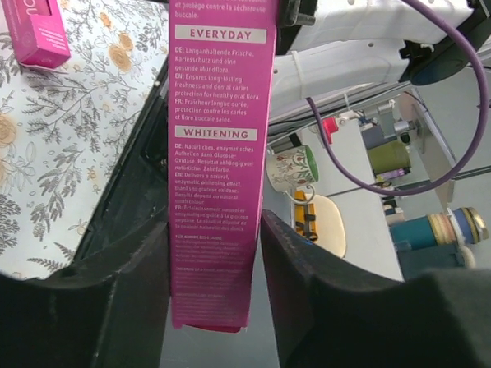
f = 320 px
If we only count the gripper's forward direction, how far is the pink Curaprox toothpaste box at (221, 14) from the fingertips, in inches? Tell me briefly.
0.6 inches.
